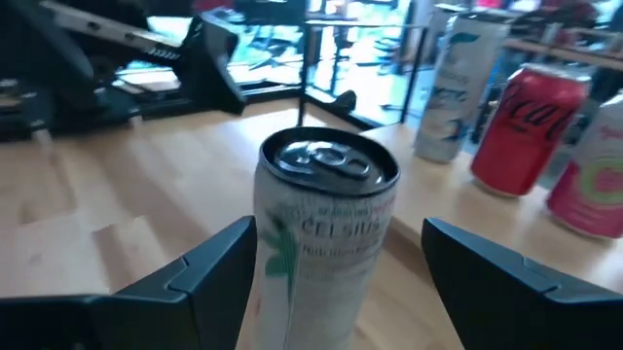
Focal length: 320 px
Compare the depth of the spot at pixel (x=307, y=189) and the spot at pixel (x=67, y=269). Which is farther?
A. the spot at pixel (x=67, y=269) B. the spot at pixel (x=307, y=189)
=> A
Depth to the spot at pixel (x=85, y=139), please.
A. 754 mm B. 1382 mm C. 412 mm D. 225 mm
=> C
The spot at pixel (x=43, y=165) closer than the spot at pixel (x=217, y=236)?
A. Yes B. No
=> B
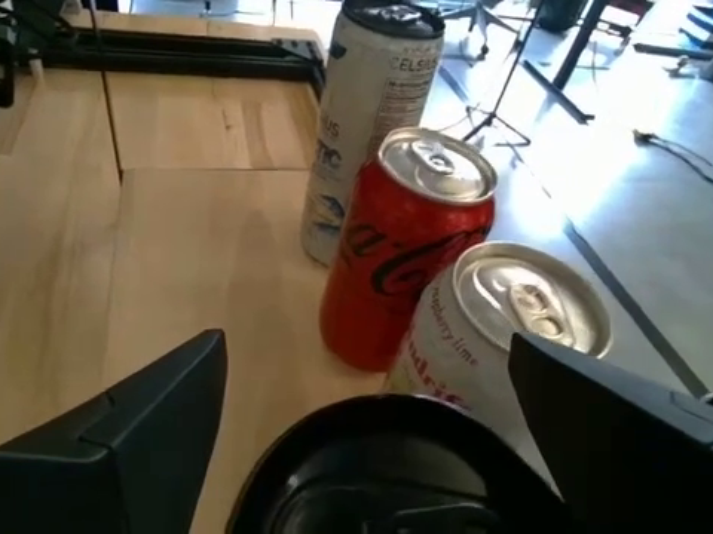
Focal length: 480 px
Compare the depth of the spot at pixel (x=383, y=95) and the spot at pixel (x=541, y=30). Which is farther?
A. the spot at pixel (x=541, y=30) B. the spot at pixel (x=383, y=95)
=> A
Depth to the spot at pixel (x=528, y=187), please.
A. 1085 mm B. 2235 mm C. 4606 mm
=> B
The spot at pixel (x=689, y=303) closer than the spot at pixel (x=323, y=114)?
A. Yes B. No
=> B
